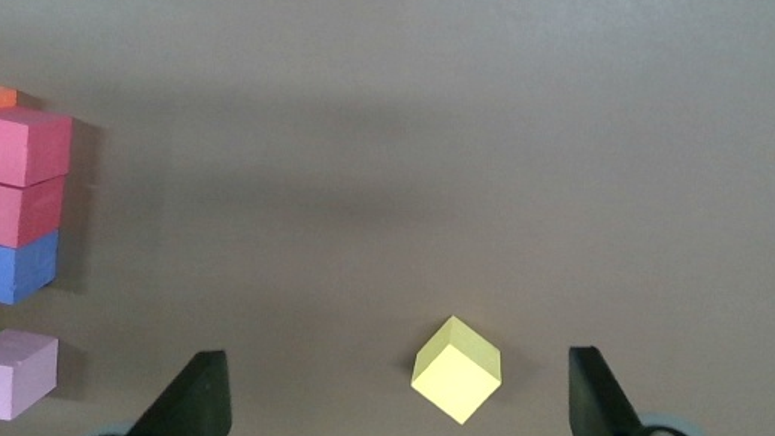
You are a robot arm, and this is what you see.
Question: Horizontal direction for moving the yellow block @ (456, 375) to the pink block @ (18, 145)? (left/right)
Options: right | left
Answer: left

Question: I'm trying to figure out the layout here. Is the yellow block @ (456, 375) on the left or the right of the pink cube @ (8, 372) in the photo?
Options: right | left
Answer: right

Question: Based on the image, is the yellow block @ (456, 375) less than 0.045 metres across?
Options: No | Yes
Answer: No

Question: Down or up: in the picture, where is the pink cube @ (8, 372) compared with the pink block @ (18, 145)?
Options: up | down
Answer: down

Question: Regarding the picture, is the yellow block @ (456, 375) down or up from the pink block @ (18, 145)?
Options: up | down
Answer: down

